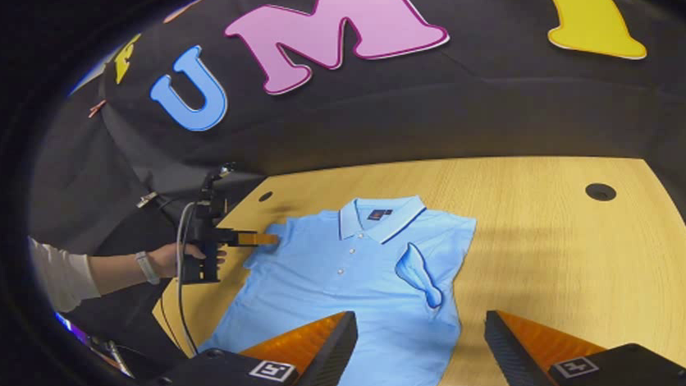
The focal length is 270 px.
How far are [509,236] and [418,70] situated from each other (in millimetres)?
362

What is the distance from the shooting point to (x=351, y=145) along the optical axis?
652 mm

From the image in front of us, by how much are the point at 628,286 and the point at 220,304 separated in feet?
2.470

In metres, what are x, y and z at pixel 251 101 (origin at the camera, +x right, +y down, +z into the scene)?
(-0.233, -0.247, 0.575)

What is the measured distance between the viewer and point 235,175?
93.3 centimetres

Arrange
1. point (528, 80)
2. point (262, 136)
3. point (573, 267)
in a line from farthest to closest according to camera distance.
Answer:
1. point (262, 136)
2. point (528, 80)
3. point (573, 267)

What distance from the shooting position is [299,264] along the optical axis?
48.8 cm

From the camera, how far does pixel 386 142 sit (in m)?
0.605

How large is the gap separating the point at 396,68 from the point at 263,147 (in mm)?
452

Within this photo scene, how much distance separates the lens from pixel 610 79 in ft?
0.772

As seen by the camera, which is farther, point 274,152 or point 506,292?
point 274,152

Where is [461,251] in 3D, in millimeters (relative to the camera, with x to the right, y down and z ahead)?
(175, 100, 352)

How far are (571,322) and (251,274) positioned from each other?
0.586 meters

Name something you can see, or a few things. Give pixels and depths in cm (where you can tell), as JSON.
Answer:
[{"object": "light blue short-sleeved polo shirt", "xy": [365, 298], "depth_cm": 36.1}, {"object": "pale wooden tabletop", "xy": [579, 265], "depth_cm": 23.2}, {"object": "white sleeve", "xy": [59, 282]}]

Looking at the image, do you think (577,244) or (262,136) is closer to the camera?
(577,244)

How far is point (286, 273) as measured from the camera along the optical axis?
0.481m

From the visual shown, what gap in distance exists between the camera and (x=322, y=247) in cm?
49.7

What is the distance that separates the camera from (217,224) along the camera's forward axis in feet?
2.855
